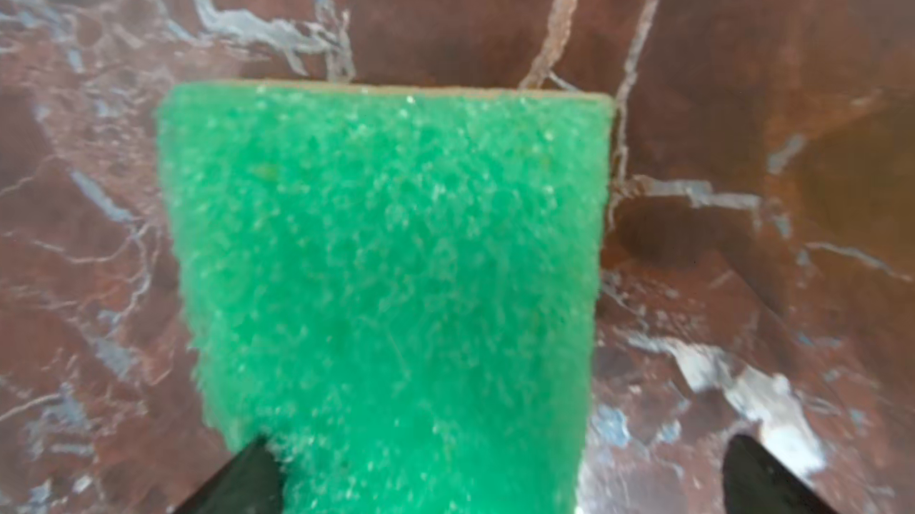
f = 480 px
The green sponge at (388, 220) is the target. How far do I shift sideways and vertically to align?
17 mm left, then 51 mm up
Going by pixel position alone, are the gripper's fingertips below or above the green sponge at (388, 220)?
Below
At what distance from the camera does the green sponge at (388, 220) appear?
Roughly 73 mm
